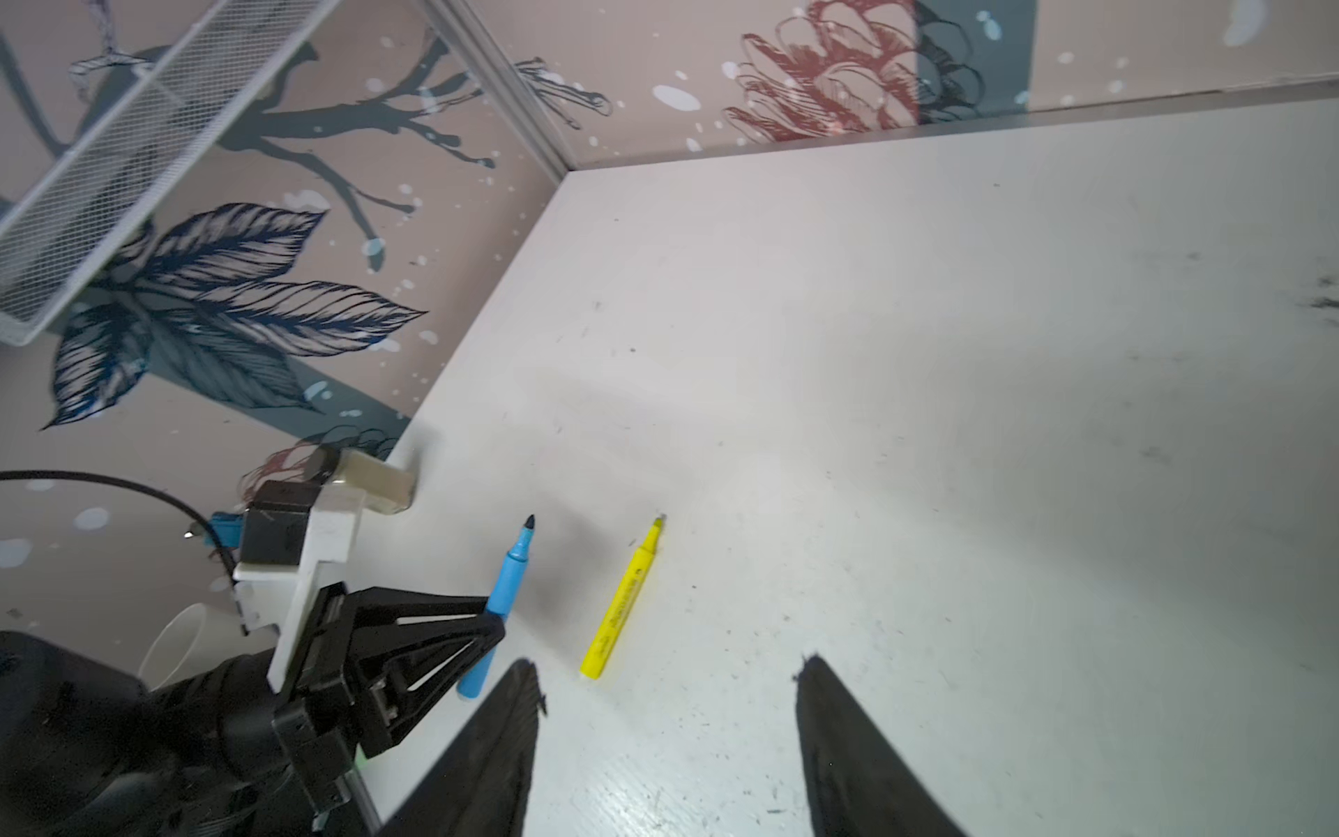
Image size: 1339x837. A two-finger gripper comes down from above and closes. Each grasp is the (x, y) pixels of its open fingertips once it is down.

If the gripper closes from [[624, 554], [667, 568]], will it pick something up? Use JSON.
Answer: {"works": true}

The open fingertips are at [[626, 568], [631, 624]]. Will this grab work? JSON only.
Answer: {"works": false, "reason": "slips"}

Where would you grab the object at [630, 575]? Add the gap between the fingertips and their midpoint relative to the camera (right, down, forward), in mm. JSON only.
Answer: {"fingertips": [[611, 583], [647, 608]], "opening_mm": 40, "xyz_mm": [-30, 134, 367]}

